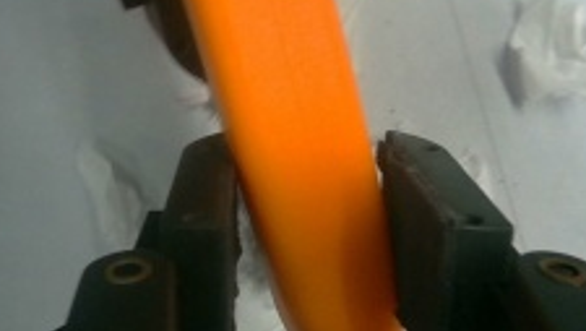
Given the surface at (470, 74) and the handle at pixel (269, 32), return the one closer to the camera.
the handle at pixel (269, 32)

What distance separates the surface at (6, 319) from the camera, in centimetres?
16.7 cm

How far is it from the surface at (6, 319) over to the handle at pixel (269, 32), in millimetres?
134 mm

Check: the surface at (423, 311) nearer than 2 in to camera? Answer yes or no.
no

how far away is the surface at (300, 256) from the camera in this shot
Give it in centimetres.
9.1 cm

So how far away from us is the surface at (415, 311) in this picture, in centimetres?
8.6 cm

